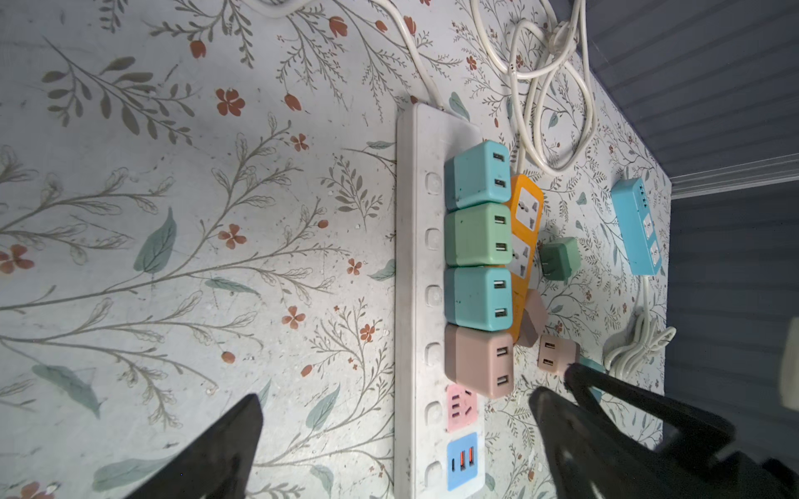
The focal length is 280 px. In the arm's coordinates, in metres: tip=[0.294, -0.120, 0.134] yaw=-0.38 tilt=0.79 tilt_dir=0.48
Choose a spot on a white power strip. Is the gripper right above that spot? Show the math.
White power strip: pixel (434, 136)
Spot straight below the gripper: (304, 342)
Offset right in the image ~ 0.086 m
Offset up in the image ~ 0.148 m
Image right, in the arm's axes = (cos(yaw), sin(yaw)) = (cos(-0.38), sin(-0.38)) = (0.929, -0.371)
Image up, in the arm's axes = (-sin(yaw), cos(yaw)) = (0.371, 0.929)
Move = offset right * image right + offset up * image up = 0.086 * (0.929, -0.371) + 0.148 * (0.371, 0.929) = (0.135, 0.106) m
Goal = tip + move = (0.294, -0.120) + (0.135, 0.106) = (0.429, -0.014) m
Length of the move = sqrt(0.135**2 + 0.106**2) = 0.172 m
Lined up (within 0.02 m)? 0.172 >= 0.02, so no
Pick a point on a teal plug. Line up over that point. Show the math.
Teal plug: pixel (478, 295)
Spot straight below the gripper: (304, 342)
Offset right in the image ~ 0.098 m
Offset up in the image ~ 0.030 m
Image right, in the arm's axes = (cos(yaw), sin(yaw)) = (cos(-0.38), sin(-0.38)) = (0.929, -0.371)
Image up, in the arm's axes = (-sin(yaw), cos(yaw)) = (0.371, 0.929)
Move = offset right * image right + offset up * image up = 0.098 * (0.929, -0.371) + 0.030 * (0.371, 0.929) = (0.102, -0.008) m
Goal = tip + move = (0.294, -0.120) + (0.102, -0.008) = (0.396, -0.128) m
Length of the move = sqrt(0.102**2 + (-0.008)**2) = 0.102 m
Already lined up (within 0.02 m)? 0.102 >= 0.02, so no
